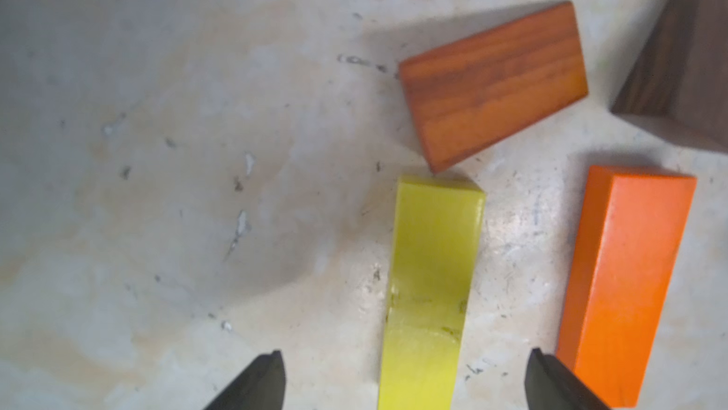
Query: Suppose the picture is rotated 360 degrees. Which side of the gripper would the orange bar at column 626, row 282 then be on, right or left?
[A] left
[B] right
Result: B
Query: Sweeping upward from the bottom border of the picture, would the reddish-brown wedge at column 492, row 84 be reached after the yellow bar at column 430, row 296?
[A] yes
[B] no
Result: A
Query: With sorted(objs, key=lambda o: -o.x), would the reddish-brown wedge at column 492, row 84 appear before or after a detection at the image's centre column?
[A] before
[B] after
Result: A
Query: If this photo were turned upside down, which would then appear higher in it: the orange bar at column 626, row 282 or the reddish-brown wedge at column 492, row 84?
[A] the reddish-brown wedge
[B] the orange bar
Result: B
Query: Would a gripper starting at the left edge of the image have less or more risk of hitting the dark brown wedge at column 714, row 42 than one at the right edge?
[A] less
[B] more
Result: A
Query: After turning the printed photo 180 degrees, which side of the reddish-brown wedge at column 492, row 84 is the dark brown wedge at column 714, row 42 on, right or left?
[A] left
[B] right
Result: A
